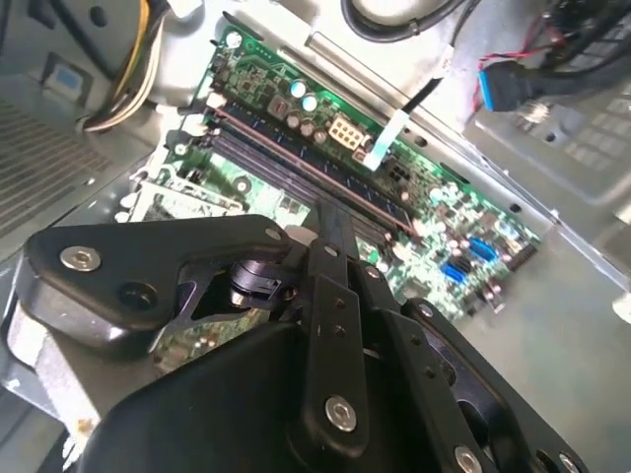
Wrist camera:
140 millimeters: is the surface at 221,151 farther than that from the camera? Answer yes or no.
yes
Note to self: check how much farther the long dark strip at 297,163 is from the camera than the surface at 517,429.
132 millimeters
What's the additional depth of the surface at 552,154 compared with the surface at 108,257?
84 millimeters
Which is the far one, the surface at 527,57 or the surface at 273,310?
the surface at 527,57
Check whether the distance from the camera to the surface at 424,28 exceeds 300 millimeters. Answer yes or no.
no
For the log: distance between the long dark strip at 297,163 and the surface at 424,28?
100 millimeters
